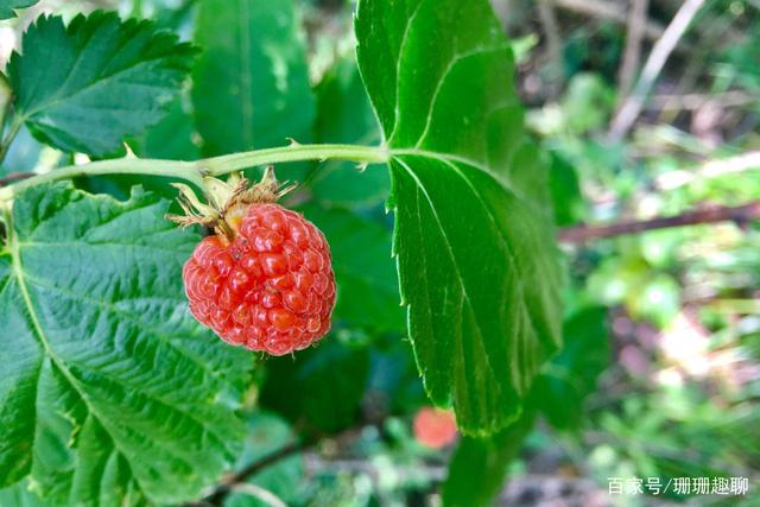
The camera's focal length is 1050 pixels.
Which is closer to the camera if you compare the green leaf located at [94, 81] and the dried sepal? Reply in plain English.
I'd say the dried sepal.
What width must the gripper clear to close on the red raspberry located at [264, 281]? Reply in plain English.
My estimate is 1.7 centimetres.
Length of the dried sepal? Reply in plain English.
Approximately 1.5 centimetres.
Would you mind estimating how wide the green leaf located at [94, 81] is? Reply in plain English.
Roughly 1.8 centimetres.
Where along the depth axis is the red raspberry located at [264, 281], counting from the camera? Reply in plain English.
Estimated at 11.7 centimetres.
